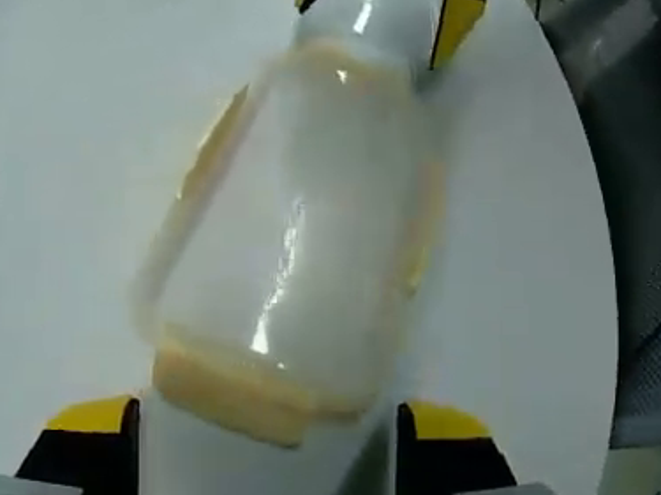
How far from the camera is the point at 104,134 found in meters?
0.17

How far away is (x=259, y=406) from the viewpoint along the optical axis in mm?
134

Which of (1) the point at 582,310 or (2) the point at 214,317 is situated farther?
(1) the point at 582,310

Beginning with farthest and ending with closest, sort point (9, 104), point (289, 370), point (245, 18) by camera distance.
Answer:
point (245, 18), point (9, 104), point (289, 370)

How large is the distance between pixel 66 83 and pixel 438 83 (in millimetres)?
249

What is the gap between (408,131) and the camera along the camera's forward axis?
0.670 ft

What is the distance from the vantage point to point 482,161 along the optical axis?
20.8cm

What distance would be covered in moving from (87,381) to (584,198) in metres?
0.31

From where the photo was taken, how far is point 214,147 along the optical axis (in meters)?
0.18

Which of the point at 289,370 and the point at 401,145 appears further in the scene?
the point at 401,145

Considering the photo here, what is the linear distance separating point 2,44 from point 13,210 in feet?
0.63

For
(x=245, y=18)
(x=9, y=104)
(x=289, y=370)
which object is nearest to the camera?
(x=289, y=370)

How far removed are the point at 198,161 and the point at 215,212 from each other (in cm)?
3.1

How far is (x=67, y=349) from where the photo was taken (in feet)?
0.41

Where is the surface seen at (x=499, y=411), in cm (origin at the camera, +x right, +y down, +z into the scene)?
(8.2, 7.6, 15.2)

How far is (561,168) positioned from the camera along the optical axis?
225mm

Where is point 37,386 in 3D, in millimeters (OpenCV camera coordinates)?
(-122, 63, 115)

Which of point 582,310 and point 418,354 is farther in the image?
point 582,310

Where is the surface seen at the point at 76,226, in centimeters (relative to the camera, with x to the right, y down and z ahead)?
(-11.9, -0.9, 14.7)

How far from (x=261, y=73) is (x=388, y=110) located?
3.10 inches

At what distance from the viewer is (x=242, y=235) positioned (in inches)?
6.34

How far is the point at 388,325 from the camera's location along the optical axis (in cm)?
15.8

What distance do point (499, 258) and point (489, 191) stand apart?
4.0 cm
